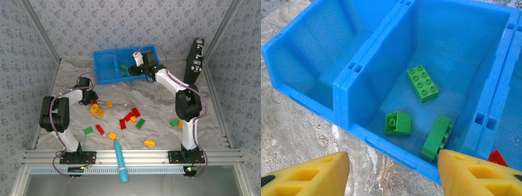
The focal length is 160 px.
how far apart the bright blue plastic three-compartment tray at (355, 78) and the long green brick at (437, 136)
5.3 in
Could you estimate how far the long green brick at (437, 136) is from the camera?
8.6 in
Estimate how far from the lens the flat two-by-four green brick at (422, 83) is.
10.9 in
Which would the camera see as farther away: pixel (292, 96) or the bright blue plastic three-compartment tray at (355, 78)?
Pixel (292, 96)
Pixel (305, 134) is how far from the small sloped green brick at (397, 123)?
6.7 in
